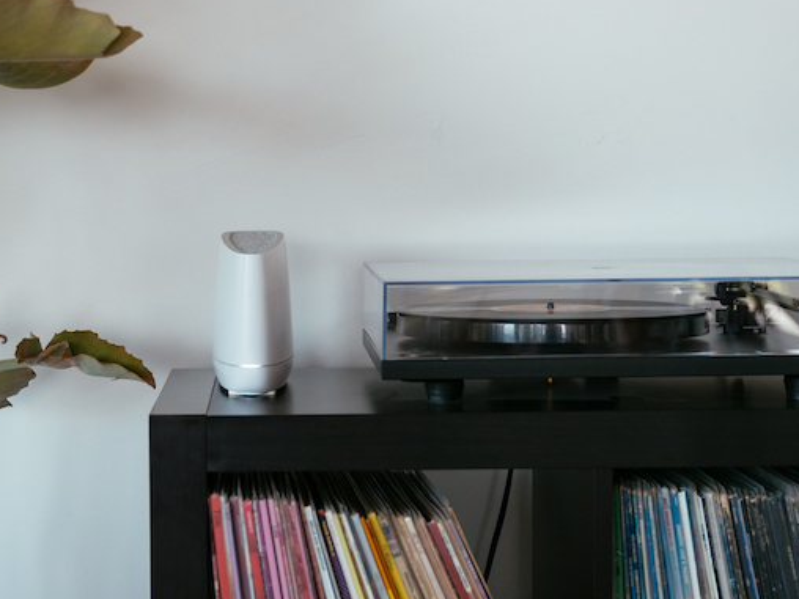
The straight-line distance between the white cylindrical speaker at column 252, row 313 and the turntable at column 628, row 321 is 1 foot.
